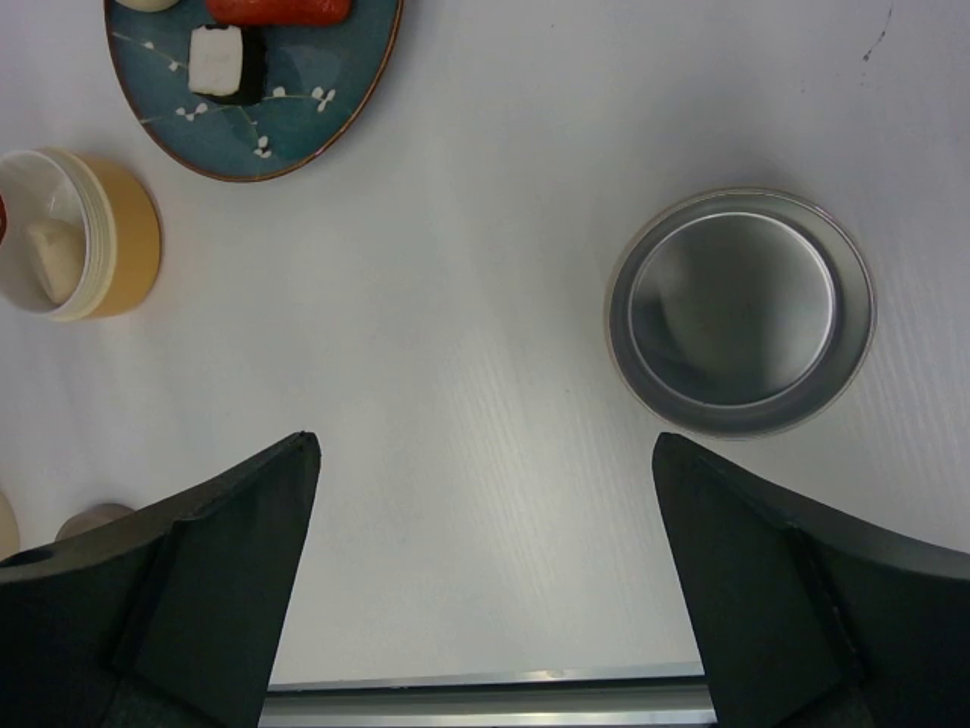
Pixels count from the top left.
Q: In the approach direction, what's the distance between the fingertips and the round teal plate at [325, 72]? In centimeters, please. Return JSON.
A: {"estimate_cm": 28.1}
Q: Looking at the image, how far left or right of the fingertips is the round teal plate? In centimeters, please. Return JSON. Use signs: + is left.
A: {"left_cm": 9.6}
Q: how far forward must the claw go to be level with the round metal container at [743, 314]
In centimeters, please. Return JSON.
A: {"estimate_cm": 13.4}
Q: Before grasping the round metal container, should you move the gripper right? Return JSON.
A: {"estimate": true}
